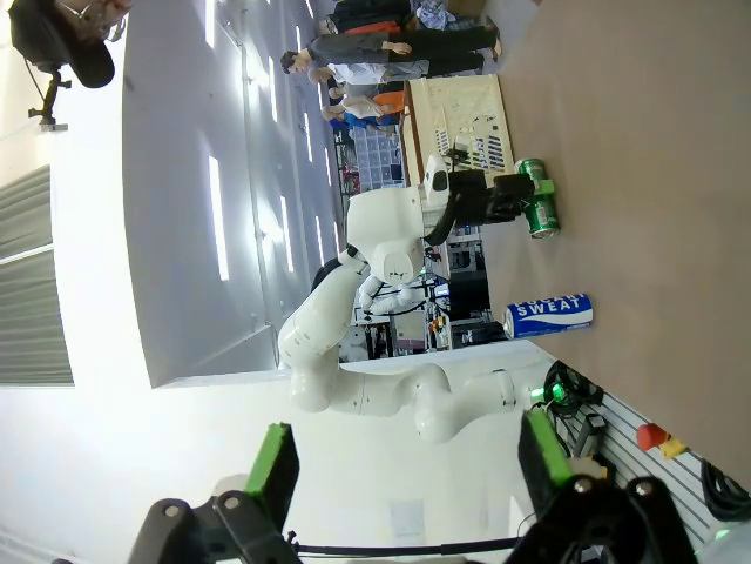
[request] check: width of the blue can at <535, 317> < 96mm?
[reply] Yep
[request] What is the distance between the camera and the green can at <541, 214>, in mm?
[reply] 635
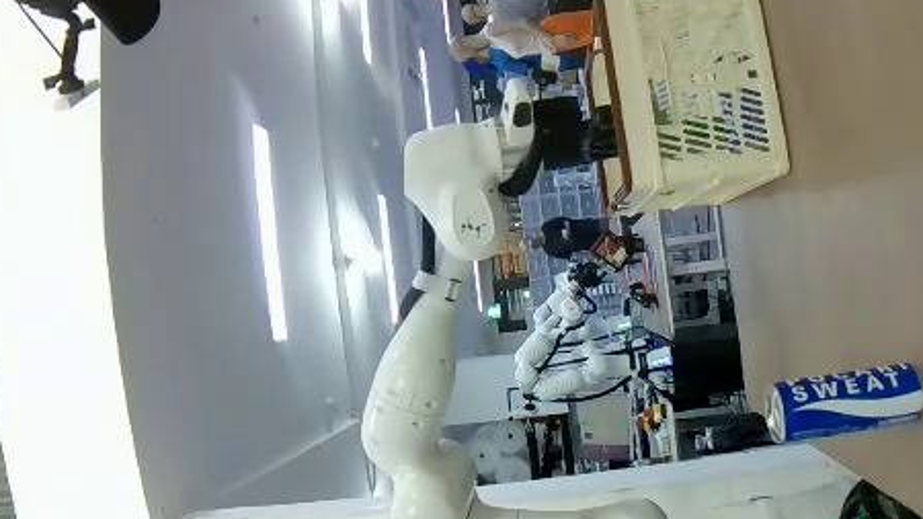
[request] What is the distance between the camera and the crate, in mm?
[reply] 801
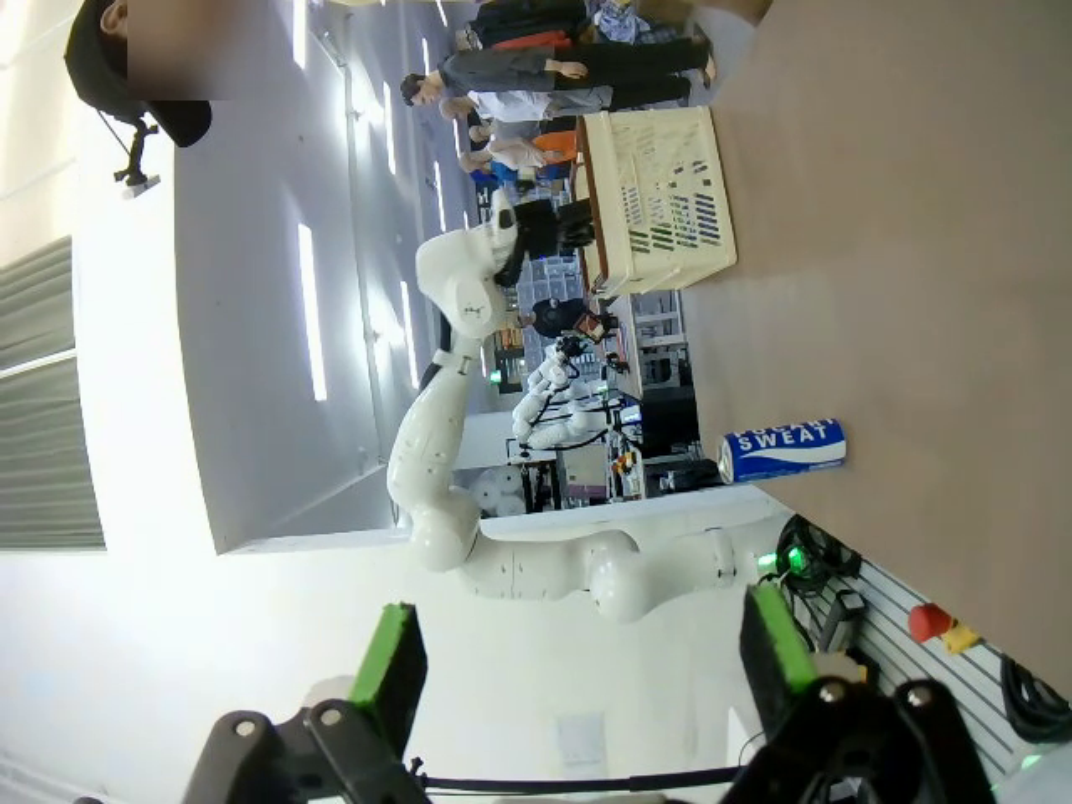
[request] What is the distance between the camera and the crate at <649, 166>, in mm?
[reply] 802
